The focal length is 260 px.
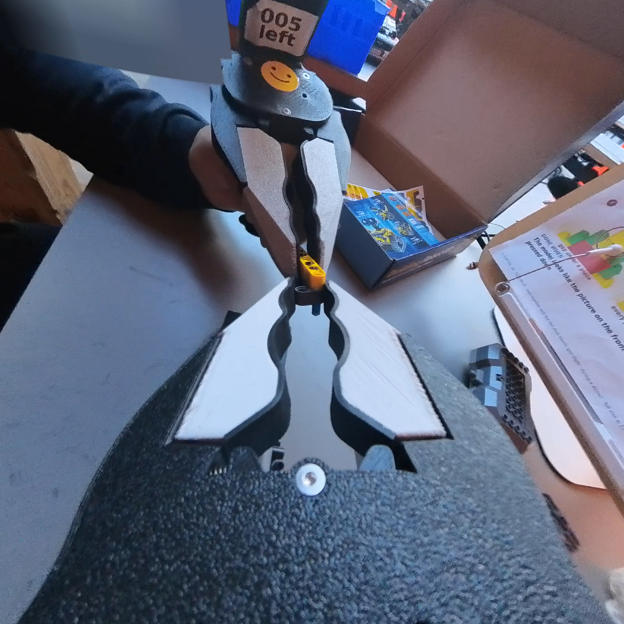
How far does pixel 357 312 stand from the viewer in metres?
0.110

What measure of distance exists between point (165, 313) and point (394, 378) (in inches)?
8.49

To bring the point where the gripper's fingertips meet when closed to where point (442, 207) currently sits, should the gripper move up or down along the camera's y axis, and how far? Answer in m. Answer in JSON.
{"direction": "up", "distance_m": 0.160}

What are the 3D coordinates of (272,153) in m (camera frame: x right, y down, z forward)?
(-0.024, -0.097, 0.160)

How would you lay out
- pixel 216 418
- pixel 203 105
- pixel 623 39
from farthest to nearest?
pixel 203 105
pixel 623 39
pixel 216 418

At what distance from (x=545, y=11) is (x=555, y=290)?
405mm

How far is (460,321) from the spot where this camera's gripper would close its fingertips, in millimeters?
280

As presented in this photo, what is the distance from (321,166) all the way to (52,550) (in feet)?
0.878

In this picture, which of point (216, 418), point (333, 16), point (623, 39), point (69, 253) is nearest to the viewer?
point (216, 418)

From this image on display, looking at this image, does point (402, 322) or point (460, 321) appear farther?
point (460, 321)

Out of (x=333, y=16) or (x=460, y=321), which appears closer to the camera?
(x=460, y=321)

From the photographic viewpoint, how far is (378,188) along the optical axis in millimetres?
473

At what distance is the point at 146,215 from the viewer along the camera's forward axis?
0.919 feet

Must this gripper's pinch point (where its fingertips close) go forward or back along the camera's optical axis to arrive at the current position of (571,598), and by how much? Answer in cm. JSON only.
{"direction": "back", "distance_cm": 11.2}

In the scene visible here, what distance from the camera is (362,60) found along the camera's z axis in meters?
0.534

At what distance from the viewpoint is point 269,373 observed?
0.081 meters

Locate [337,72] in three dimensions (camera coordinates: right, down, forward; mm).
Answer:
(52, -483, 530)

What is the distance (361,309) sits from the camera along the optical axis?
11.1cm

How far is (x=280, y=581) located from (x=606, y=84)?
574 millimetres

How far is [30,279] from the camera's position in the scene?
31.1 centimetres

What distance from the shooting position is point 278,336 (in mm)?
99

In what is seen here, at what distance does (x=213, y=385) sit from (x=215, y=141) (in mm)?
147

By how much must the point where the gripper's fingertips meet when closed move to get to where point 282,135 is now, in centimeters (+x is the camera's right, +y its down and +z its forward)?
(-1.9, -10.6, 2.6)

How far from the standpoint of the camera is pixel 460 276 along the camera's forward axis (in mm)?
407

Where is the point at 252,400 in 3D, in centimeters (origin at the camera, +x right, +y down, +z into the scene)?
(-1.6, 2.4, 7.2)

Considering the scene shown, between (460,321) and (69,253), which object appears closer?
(69,253)

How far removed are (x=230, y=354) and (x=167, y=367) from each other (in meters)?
0.151
